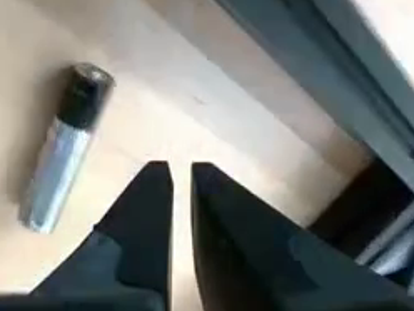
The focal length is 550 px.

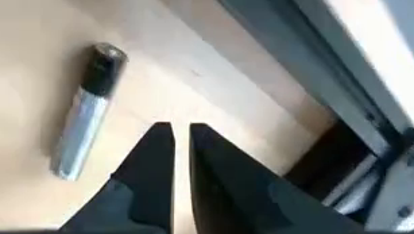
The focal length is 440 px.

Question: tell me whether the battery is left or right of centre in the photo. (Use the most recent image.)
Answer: left

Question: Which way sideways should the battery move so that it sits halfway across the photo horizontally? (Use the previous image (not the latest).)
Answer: right

